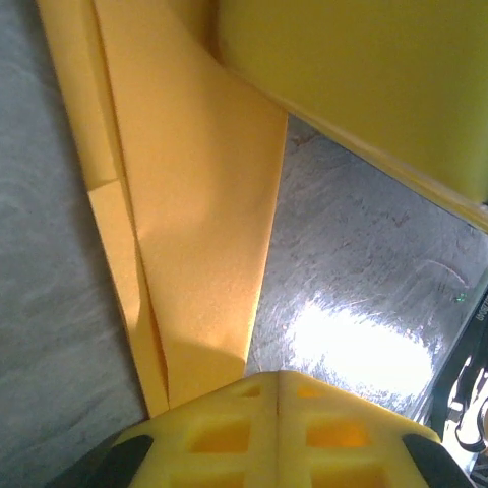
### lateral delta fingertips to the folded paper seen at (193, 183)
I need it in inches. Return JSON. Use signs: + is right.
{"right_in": -0.5}

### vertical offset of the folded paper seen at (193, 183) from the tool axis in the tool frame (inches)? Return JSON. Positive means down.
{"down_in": -2.1}

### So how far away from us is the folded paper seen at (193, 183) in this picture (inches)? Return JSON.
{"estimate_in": 2.5}

